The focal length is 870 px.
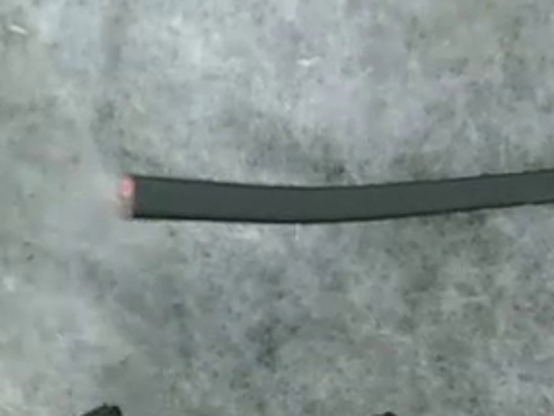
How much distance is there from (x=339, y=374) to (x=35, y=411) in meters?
0.048

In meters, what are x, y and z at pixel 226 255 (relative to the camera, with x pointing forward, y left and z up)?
(0.137, 0.008, -0.007)

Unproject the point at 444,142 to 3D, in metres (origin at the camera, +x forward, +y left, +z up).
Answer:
(0.145, -0.027, 0.010)

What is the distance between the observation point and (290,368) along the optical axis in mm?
137

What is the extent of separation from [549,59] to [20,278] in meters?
0.091

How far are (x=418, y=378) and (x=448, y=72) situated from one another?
0.049 m

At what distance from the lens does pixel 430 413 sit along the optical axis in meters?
0.141

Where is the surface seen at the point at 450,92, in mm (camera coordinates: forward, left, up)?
(146, -27, 18)

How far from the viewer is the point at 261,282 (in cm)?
13.7

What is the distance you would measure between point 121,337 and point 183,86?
0.131 feet

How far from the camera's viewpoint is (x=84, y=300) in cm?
13.2

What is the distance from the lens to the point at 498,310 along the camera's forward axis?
0.145m

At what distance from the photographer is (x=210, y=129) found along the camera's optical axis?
138 mm

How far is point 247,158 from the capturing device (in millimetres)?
138

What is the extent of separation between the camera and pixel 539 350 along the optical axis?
14.6 centimetres

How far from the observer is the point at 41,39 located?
13.4 centimetres

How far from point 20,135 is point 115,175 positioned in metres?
0.016
